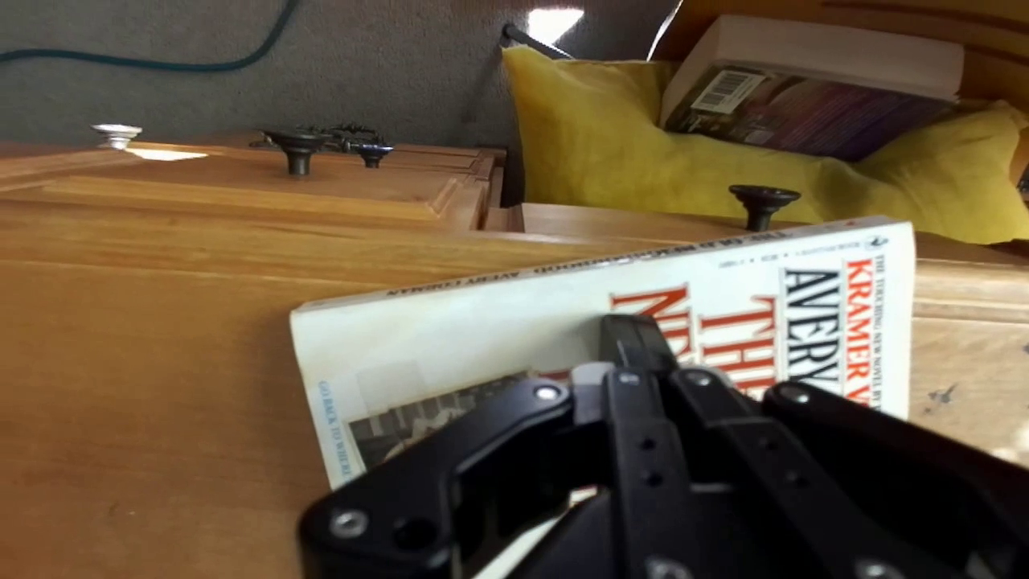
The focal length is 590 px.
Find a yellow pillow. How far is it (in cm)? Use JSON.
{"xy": [605, 162], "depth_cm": 42.1}
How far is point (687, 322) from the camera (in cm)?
16.8
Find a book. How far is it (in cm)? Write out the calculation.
Position in the image: (798, 87)
Edge pixels: (679, 68), (952, 109)
Size in the image = √((952 − 679)² + (109 − 68)²) = 276 px
True size ≈ 18.0 cm
Distance = focal length × true size / size in the image = 590 × 18.0 / 276 = 38.5 cm
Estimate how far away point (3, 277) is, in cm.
18.2
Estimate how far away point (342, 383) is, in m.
0.171
